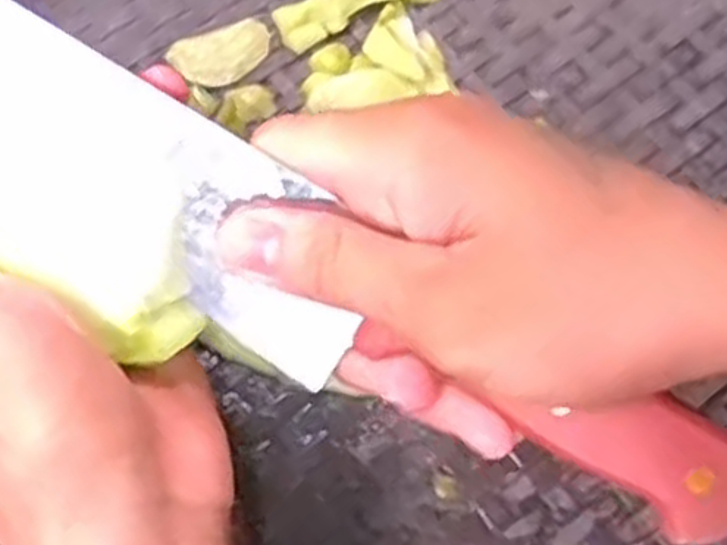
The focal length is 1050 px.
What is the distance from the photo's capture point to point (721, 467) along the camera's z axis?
11.21 inches

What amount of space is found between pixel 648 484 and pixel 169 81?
167 mm

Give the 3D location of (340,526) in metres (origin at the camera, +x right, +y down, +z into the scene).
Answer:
(-0.008, 0.083, 0.352)

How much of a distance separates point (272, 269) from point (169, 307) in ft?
0.10

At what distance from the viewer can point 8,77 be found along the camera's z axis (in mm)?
271

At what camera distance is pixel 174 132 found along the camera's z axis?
275mm

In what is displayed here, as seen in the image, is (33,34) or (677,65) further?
(677,65)

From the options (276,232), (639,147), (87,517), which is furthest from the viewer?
(639,147)

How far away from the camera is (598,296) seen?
24.7 centimetres

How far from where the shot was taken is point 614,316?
0.25 meters

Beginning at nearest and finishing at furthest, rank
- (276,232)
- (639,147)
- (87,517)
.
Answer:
(87,517) < (276,232) < (639,147)

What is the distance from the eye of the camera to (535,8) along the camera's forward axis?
424 millimetres

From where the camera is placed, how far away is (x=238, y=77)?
1.365ft

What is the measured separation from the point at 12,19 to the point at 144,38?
6.34 inches

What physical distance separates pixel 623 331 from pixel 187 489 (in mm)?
111

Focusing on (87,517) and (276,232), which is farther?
(276,232)

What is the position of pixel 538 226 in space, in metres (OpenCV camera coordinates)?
(0.040, -0.011, 0.248)

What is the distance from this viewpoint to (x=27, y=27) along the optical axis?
26.9 centimetres

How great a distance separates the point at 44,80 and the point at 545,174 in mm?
133

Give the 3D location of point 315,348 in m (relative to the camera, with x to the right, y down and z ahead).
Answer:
(-0.014, 0.020, 0.285)

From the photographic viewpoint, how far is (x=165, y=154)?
0.901 feet

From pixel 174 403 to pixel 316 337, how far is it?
0.138ft
